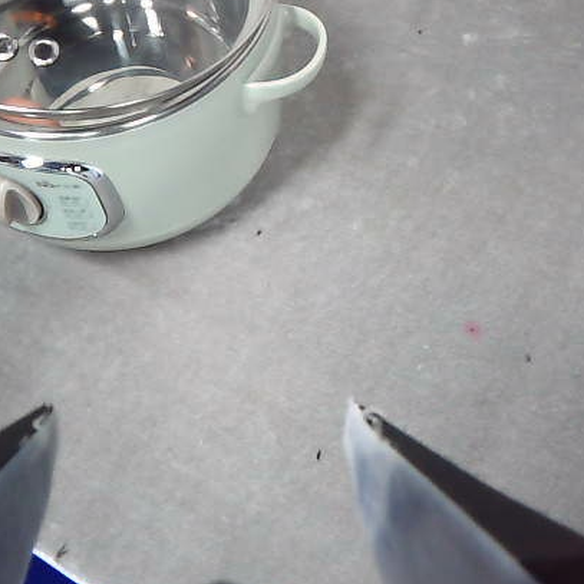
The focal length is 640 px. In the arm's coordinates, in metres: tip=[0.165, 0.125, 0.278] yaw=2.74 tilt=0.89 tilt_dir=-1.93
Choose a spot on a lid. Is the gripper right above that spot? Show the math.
Lid: pixel (174, 26)
Spot straight below the gripper: (233, 576)
Gap right in the picture: about -0.040 m
Gap up in the picture: about 0.368 m
Picture right, in the arm's axes = (cos(yaw), sin(yaw)) = (cos(2.74), sin(2.74)) = (-0.920, 0.391)
Picture up, in the arm's axes = (-sin(yaw), cos(yaw)) = (-0.391, -0.920)
Move = gap right * picture right + gap up * picture up = -0.040 * (-0.920, 0.391) + 0.368 * (-0.391, -0.920) = (-0.107, -0.354) m
Goal = tip + move = (0.165, 0.125) + (-0.107, -0.354) = (0.058, -0.229) m
Distance to move = sqrt((-0.107)^2 + (-0.354)^2) = 0.370 m
Lined up (within 0.02 m)? 0.370 >= 0.02, so no
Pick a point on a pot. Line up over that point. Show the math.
Pot: pixel (174, 170)
Spot straight below the gripper: (233, 576)
Gap right in the picture: about -0.032 m
Gap up in the picture: about 0.213 m
Picture right, in the arm's axes = (cos(yaw), sin(yaw)) = (cos(2.74), sin(2.74)) = (-0.920, 0.391)
Picture up, in the arm's axes = (-sin(yaw), cos(yaw)) = (-0.391, -0.920)
Move = gap right * picture right + gap up * picture up = -0.032 * (-0.920, 0.391) + 0.213 * (-0.391, -0.920) = (-0.054, -0.208) m
Goal = tip + move = (0.165, 0.125) + (-0.054, -0.208) = (0.111, -0.083) m
Distance to move = sqrt((-0.054)^2 + (-0.208)^2) = 0.215 m
Lined up before the move (within 0.02 m)? 0.215 >= 0.02, so no
